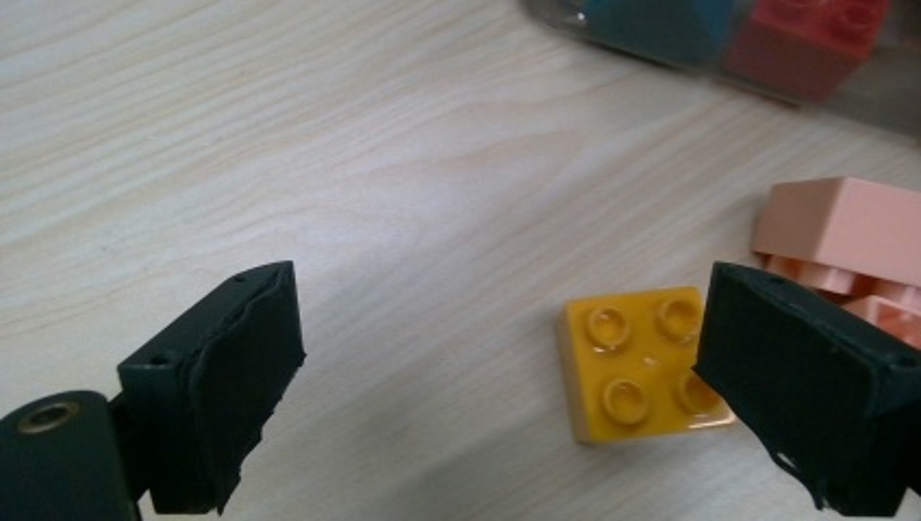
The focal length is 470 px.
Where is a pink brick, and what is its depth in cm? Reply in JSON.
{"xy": [839, 224], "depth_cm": 10.2}
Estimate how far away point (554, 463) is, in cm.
11.6
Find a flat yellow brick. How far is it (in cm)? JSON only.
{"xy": [635, 361], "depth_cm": 11.0}
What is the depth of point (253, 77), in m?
0.161
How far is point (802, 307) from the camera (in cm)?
7.2
